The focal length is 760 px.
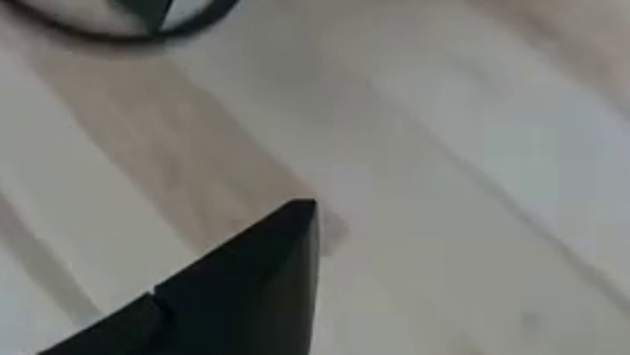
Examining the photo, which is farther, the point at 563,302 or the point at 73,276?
the point at 73,276

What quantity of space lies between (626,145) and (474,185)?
0.171 feet

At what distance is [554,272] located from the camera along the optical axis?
0.240 metres

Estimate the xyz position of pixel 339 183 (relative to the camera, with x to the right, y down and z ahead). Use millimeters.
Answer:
(10, 2, 276)

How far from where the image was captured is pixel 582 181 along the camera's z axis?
0.789 ft

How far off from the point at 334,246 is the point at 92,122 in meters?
0.122

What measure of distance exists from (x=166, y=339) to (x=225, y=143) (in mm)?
233

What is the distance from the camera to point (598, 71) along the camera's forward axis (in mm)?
243

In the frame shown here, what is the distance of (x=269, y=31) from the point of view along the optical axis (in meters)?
0.298

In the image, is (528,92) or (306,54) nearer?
(528,92)

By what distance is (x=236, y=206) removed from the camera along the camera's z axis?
291 mm

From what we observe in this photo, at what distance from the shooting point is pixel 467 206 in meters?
0.255

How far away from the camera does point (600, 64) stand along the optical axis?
0.243 m

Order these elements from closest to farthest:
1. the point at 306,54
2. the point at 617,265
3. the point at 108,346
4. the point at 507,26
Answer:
the point at 108,346
the point at 617,265
the point at 507,26
the point at 306,54

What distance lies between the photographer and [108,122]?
0.322m

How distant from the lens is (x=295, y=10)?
0.967ft

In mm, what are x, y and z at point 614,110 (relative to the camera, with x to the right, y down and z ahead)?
(99, -22, 239)

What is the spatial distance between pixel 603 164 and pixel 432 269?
0.067m

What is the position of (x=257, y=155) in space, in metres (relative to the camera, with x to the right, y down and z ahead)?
(-0.021, -0.009, 0.291)

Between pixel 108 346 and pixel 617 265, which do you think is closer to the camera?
pixel 108 346

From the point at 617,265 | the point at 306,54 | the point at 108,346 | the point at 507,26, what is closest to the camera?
the point at 108,346

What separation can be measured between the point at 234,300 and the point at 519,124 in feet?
0.640

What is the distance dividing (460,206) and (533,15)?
72 mm
